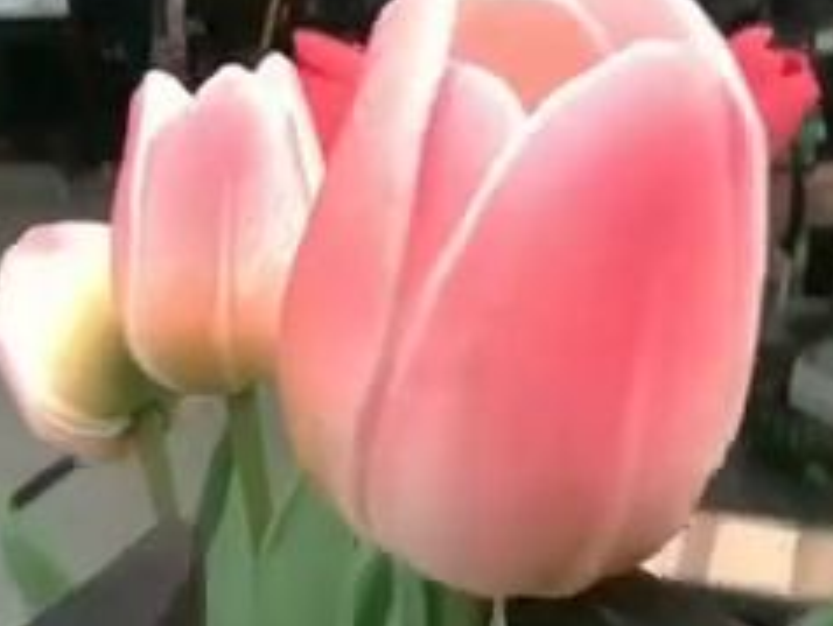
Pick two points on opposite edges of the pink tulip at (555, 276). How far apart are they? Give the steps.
Physical size ≈ 3.4 cm
Edge pixels: (312, 220), (758, 323)
Size in the image = √((758 - 312)² + (323 - 220)²) = 458 px
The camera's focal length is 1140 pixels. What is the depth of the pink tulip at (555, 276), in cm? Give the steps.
Distance from the camera = focal length × physical size / size in the image = 1140 × 3.4 / 458 = 8.5 cm
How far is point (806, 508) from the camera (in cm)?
204.3
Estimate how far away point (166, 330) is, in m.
0.161
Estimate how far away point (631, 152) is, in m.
0.074
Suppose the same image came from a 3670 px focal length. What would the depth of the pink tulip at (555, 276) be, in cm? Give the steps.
Distance from the camera = focal length × physical size / size in the image = 3670 × 3.4 / 458 = 27.2 cm
